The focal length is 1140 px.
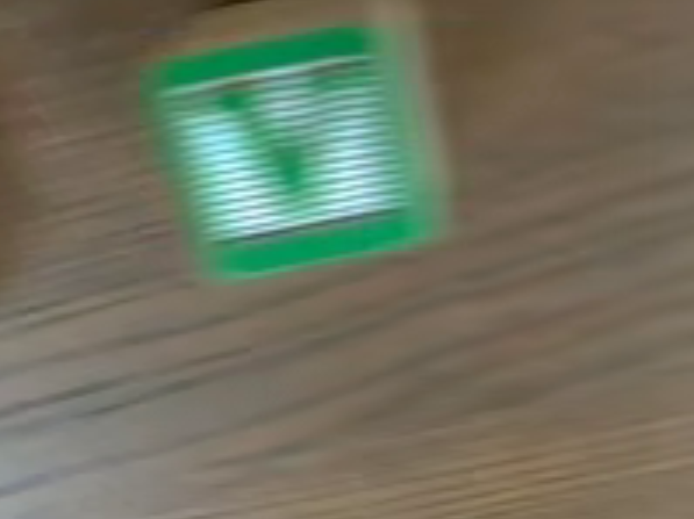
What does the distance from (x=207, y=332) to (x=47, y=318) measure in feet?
0.082

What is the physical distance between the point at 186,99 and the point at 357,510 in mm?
90

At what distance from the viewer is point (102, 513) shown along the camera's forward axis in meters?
0.210

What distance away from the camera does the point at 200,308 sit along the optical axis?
193 mm

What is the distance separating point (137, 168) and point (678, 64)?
0.279ft

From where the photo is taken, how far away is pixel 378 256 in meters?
0.186

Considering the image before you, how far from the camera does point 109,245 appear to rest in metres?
0.190

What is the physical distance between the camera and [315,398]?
0.198 meters

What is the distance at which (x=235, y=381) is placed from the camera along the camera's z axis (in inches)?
7.78

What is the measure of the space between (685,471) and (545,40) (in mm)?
82

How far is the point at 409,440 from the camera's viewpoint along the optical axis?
0.653ft

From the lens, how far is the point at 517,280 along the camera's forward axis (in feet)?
0.609

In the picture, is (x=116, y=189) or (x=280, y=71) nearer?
(x=280, y=71)

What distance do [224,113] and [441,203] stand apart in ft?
0.152

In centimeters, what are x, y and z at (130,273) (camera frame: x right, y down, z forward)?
(-3.3, 0.2, 19.2)

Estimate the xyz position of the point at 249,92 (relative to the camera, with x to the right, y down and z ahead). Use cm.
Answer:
(-1.1, -2.1, 14.6)

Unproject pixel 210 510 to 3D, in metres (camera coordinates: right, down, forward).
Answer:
(-0.022, 0.043, 0.208)

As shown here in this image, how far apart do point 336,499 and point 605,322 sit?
0.188 ft

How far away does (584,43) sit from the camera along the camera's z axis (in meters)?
0.169

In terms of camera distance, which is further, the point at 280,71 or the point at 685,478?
the point at 685,478

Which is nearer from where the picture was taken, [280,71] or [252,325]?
[280,71]
